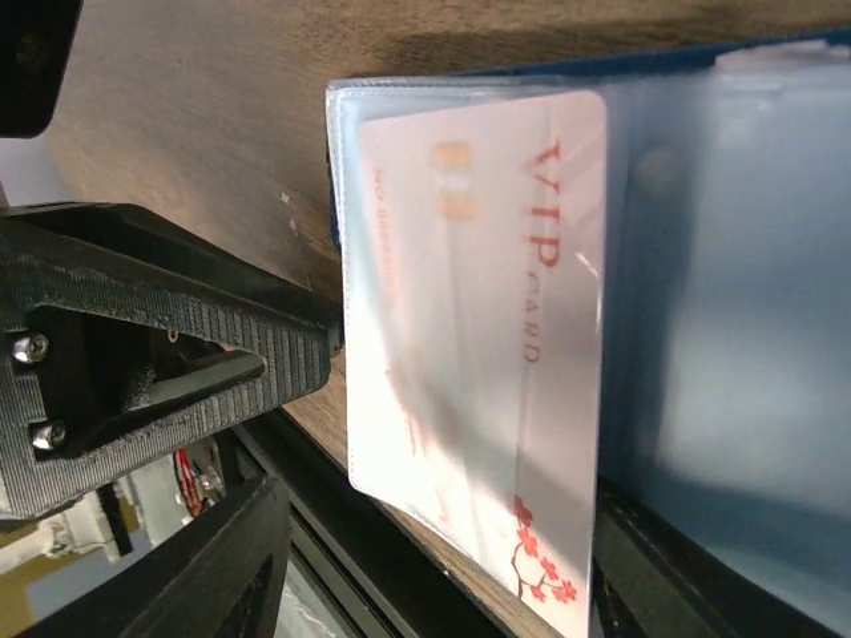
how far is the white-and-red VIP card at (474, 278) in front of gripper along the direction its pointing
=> 10 millimeters
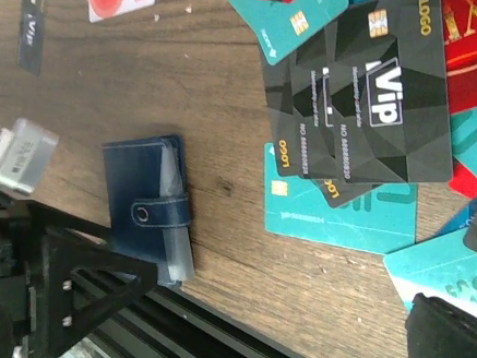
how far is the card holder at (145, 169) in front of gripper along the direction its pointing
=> 201 millimeters
